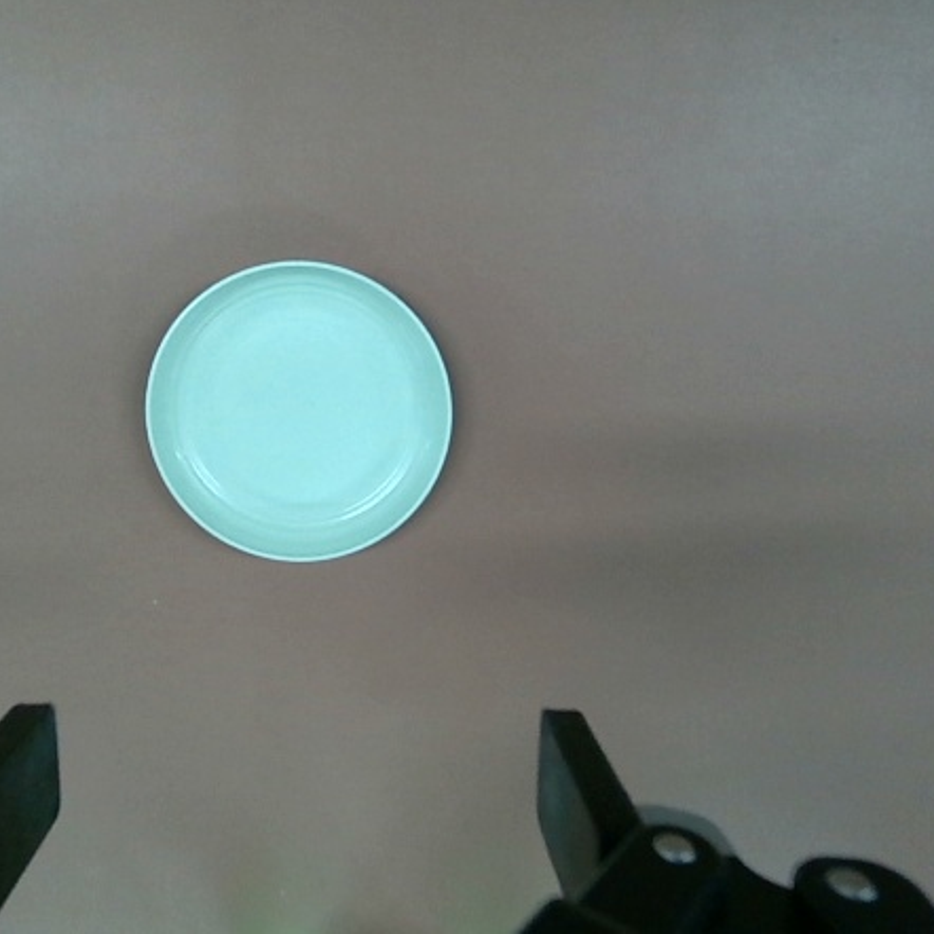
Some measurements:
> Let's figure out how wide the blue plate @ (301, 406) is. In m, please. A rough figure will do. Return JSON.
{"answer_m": 0.20}
